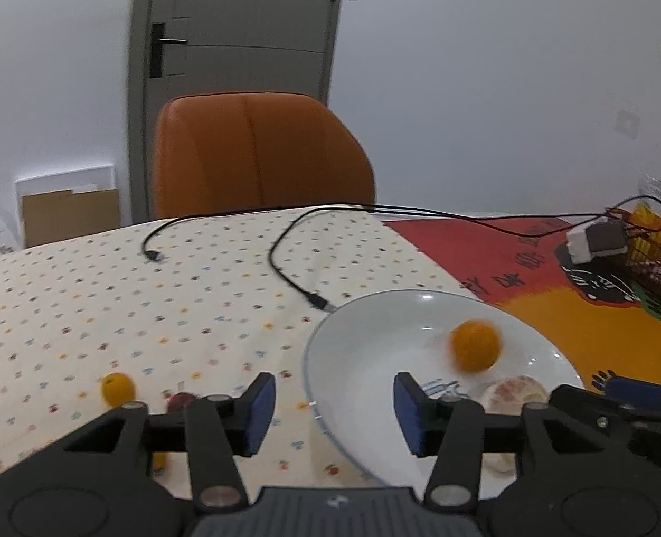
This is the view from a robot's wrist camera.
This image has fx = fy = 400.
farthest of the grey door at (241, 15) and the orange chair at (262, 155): The grey door.
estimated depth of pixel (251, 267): 41.3 cm.
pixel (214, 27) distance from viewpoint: 134.0 cm.
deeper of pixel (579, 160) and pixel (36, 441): Pixel (579, 160).
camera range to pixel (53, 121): 120.9 cm.
